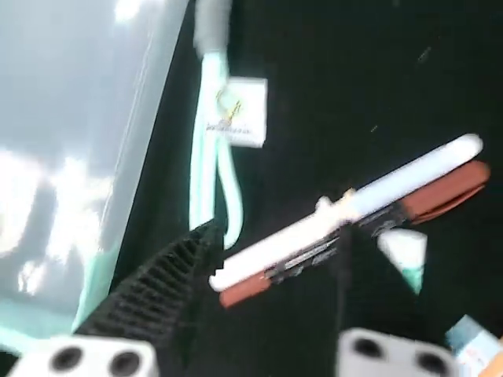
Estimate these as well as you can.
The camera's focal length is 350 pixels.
Question: What distance is there between the white paper tag near 240,119 and the brown marker near 446,192 in inches?
Answer: 4.1

Question: For my lab report, what is the width of the white paper tag in inches?
Answer: 0.9

